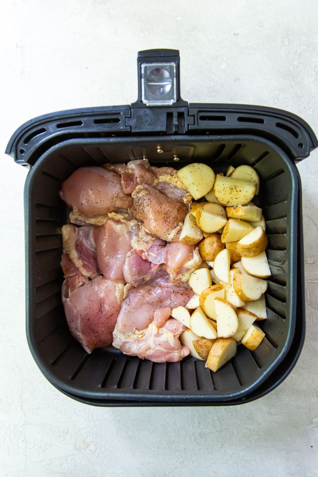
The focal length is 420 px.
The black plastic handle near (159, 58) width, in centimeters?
3.3 cm

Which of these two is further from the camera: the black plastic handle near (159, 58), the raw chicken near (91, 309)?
the raw chicken

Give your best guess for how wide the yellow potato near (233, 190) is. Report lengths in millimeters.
39 mm

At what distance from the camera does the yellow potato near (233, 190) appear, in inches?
16.0 in

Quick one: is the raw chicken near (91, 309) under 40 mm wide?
no

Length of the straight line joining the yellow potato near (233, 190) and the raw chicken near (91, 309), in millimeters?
186 mm

